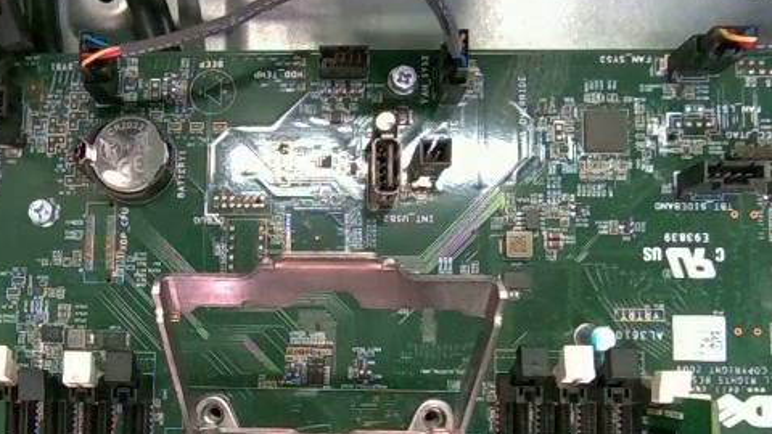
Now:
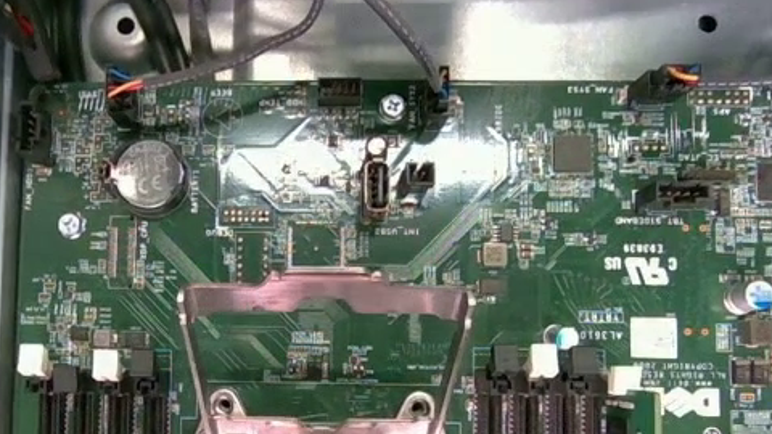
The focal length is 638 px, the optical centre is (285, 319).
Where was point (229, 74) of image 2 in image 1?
[220, 43]
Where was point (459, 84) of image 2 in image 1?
[478, 53]
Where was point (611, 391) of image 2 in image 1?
[656, 399]
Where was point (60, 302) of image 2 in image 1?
[30, 299]
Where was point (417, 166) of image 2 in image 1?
[431, 144]
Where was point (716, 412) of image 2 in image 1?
[771, 422]
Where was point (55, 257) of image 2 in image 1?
[25, 249]
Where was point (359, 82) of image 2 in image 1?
[365, 52]
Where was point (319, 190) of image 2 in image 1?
[320, 172]
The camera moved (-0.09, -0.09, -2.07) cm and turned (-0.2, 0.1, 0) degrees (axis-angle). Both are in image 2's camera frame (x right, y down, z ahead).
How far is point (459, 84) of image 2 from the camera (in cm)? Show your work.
In image 1: (478, 53)
Lens distortion: small
Corrected for the turn = (478, 53) rotated by (0.2, -0.1, 0) degrees = (477, 51)
Shift in y = 51 - 84 = -33 px
Pixels from centre = 51 - 319 = -268 px
Depth = (focal length · move down - pixels from centre · move ahead) / shift = (638 · (-0.09) - (-268) · (-2.07)) / (-33) = (-57.42 - 554.76) / (-33) = -612.18 / (-33) = 18.6 cm
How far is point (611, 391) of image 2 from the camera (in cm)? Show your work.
In image 1: (656, 399)
Lens distortion: small
Corrected for the turn = (656, 399) rotated by (0.2, -0.1, 0) degrees = (654, 397)
Shift in x = 654 - 611 = 43 px
Pixels from centre = 654 - 285 = 369 px
Depth = (focal length · move right - pixels from centre · move ahead) / shift = (638 · (-0.09) - 369 · (-2.07)) / 43 = (-57.42 - (-763.83)) / 43 = 706.41 / 43 = 16.4 cm
